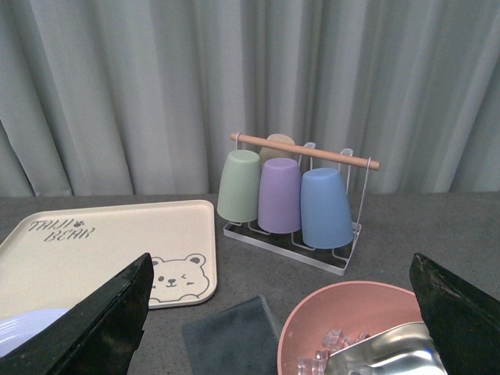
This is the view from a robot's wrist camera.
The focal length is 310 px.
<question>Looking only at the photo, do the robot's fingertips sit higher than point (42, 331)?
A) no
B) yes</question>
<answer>B) yes</answer>
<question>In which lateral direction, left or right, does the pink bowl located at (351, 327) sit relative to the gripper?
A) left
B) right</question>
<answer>B) right</answer>
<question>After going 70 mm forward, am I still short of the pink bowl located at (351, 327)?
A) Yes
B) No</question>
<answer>A) Yes</answer>
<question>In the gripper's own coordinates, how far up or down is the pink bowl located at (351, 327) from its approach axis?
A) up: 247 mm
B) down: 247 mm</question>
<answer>B) down: 247 mm</answer>
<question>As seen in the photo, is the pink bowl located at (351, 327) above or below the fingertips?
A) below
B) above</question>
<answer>A) below</answer>
